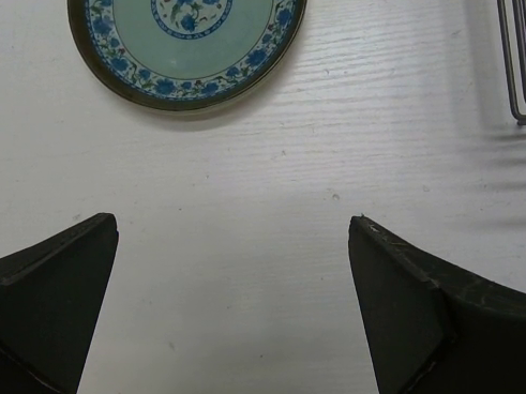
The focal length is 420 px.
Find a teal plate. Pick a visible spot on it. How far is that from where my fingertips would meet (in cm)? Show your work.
Where the fingertips would meet: at (229, 226), depth: about 14.9 cm
Teal plate: at (186, 5), depth: about 26.7 cm
Ahead = object depth - fingertip depth = 26.7 - 14.9 = 11.8 cm
Right of the fingertips: about -3.1 cm
Down from the fingertips: about -12.7 cm
Distance = sqrt(ahead^2 + right^2 + down^2) = sqrt(11.8^2 + (-3.1)^2 + (-12.7)^2) = 17.6 cm
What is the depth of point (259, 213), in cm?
26.6
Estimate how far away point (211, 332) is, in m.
0.268
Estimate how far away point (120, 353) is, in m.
0.275
